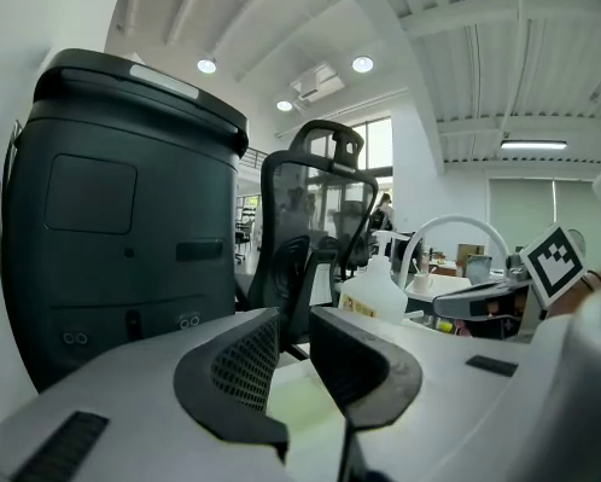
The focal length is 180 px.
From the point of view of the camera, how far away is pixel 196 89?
23.4cm

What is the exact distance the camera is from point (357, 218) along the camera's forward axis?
76.8 centimetres

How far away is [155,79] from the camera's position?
0.177 meters

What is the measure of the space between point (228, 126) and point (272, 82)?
663.7 cm

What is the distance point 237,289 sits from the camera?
0.844 meters

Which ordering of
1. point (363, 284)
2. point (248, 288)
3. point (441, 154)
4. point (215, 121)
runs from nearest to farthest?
point (363, 284) → point (215, 121) → point (248, 288) → point (441, 154)

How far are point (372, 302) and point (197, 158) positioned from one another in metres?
0.423

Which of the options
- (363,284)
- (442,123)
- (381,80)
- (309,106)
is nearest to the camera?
(363,284)

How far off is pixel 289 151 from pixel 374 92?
5.896 metres

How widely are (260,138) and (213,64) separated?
2.891 metres

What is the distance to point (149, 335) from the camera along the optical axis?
0.943 ft

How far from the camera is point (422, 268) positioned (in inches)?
43.41

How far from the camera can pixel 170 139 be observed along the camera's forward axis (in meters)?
0.275

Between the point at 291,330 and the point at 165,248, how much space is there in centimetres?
51.5

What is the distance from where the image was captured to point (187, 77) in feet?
11.060

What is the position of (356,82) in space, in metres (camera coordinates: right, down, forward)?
(1.851, -4.953, 4.437)

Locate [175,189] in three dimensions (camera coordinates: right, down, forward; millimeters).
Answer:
(-246, -98, 305)

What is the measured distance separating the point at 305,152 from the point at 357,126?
6.347m

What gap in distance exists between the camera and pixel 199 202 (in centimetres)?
35.5

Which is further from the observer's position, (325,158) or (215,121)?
(325,158)

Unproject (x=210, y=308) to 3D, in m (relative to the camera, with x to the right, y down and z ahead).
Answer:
(-0.212, 0.166, 0.401)

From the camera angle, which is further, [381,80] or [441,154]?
[381,80]

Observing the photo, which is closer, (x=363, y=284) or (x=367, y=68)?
(x=363, y=284)
